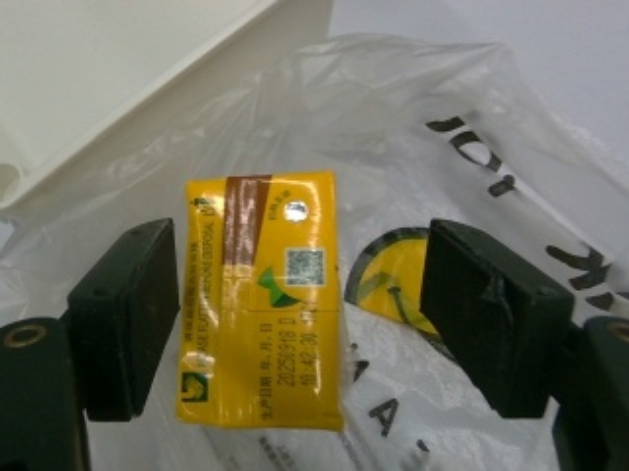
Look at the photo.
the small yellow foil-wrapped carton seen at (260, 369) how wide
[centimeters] roughly 3.7 cm
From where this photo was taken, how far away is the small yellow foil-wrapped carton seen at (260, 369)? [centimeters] roughly 10.0 cm
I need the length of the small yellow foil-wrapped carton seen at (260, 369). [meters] roughly 0.062 m
